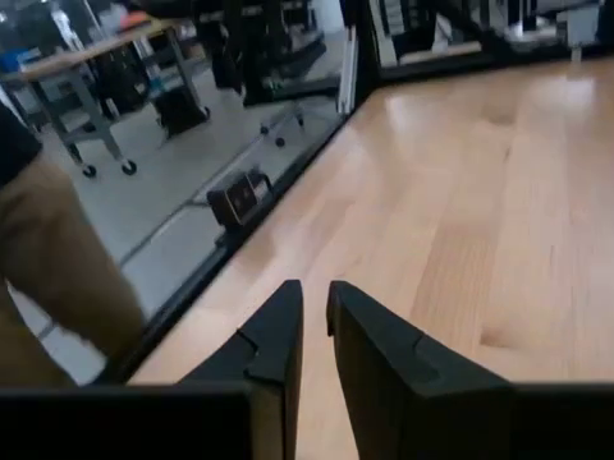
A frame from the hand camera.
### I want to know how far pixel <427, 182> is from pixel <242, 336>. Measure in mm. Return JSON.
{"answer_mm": 391}

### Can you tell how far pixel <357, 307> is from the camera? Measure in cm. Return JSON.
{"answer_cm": 8.7}

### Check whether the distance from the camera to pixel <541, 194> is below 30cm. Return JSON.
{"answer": false}

